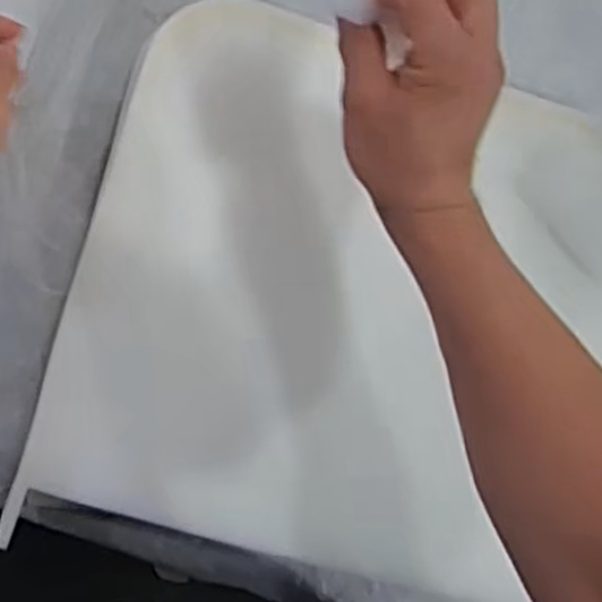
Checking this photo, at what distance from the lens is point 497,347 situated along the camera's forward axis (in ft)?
1.550

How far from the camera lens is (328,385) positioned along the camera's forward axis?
2.331ft

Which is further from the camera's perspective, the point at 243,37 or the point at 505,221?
the point at 505,221

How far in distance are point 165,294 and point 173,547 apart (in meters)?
0.242

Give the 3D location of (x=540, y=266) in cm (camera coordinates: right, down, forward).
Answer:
(18.4, -3.0, 70.0)

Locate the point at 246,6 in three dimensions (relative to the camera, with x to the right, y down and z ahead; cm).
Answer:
(-3.9, -21.2, 59.7)

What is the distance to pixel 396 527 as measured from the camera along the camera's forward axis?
0.739 metres

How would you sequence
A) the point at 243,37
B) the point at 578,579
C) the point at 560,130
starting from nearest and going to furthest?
the point at 578,579
the point at 243,37
the point at 560,130

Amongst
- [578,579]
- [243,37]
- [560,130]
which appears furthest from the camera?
[560,130]

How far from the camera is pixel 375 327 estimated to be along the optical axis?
709mm

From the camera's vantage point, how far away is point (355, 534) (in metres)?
0.730

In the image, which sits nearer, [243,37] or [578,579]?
[578,579]

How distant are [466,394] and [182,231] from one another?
248 millimetres

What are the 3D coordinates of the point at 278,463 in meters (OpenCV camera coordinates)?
(-0.020, 0.127, 0.704)

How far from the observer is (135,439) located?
2.115ft

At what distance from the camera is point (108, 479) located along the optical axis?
0.645 metres

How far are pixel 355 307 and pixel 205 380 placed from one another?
0.136m

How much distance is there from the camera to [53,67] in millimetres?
641

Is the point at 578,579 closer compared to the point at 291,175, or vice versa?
the point at 578,579

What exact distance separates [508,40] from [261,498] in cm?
42.2

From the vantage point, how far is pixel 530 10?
71.2cm

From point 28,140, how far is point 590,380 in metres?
0.437

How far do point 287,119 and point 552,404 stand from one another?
29.6 centimetres
